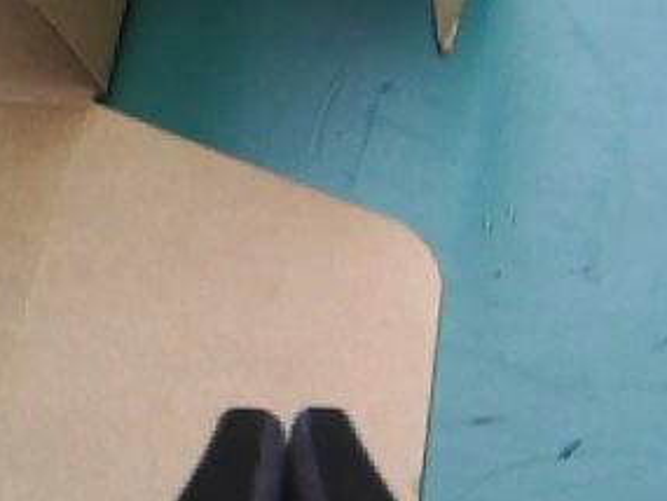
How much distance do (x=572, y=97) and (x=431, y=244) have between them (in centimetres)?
5.1

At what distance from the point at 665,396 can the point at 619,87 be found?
0.077 meters

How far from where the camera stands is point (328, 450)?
0.108 meters

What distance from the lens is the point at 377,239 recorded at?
271 millimetres

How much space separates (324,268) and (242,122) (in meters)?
0.047

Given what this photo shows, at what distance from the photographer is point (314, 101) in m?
0.291

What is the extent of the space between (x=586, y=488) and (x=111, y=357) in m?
0.109

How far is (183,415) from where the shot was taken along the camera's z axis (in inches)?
10.32

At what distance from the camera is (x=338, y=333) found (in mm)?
264

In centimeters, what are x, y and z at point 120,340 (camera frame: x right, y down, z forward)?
(-5.0, 2.1, 27.1)

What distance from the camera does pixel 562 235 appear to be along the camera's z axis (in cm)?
26.8

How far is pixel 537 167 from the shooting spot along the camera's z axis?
0.276m

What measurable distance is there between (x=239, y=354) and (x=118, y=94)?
0.081 meters

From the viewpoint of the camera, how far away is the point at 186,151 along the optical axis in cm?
28.9

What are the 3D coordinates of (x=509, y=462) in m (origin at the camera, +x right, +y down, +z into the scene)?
(0.037, 0.044, 0.250)

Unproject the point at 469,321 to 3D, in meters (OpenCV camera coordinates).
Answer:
(0.030, 0.016, 0.262)

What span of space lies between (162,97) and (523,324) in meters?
0.110

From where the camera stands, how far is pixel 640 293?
26.0 cm
